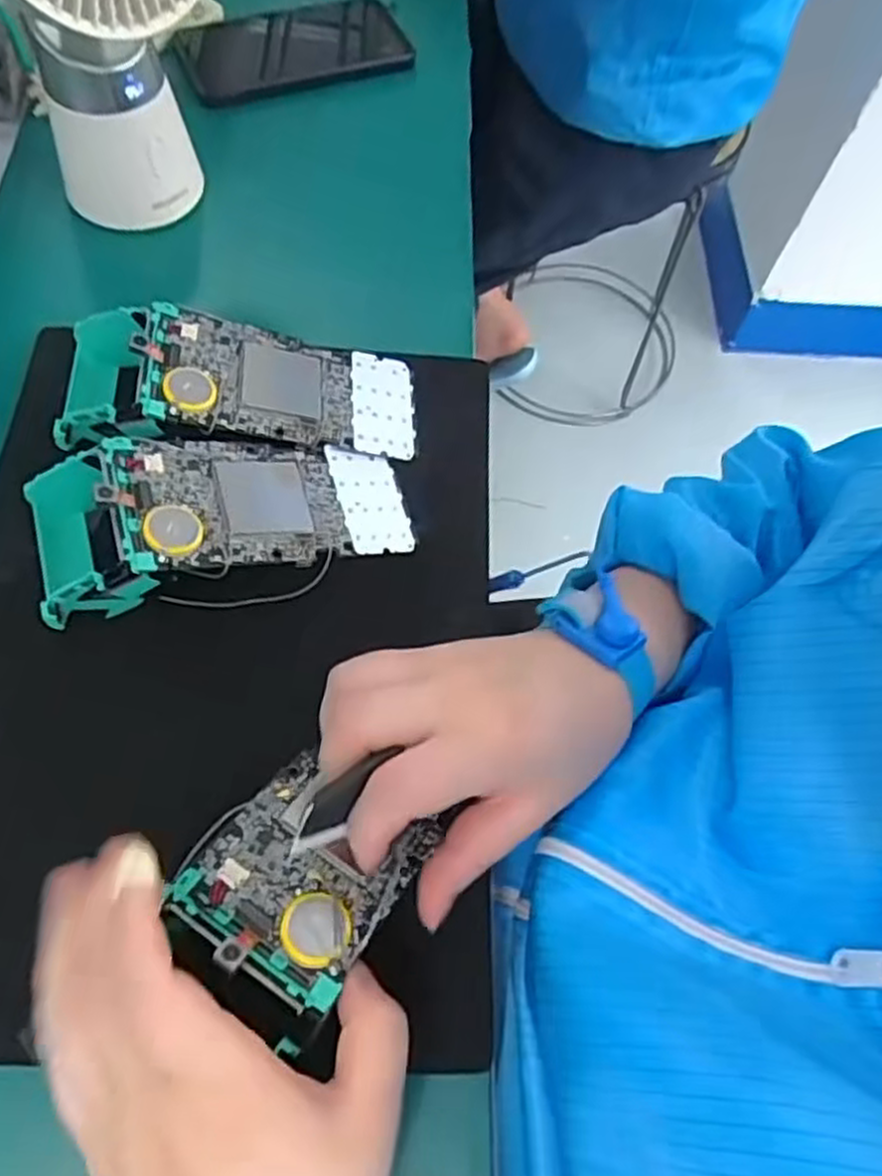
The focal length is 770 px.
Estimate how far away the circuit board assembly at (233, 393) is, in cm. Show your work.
Edges: (69, 375), (413, 386)
Physical span ≈ 17.8 cm
Span in pixels = √((413 − 69)² + (386 − 375)²) = 344 px
Depth = focal length × physical span ÷ span in pixels = 770 × 17.8 ÷ 344 = 39.8 cm
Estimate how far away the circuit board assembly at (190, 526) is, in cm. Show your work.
Edges: (35, 541), (390, 464)
Physical span ≈ 17.3 cm
Span in pixels = √((390 − 35)² + (541 − 464)²) = 363 px
Depth = focal length × physical span ÷ span in pixels = 770 × 17.3 ÷ 363 = 36.7 cm
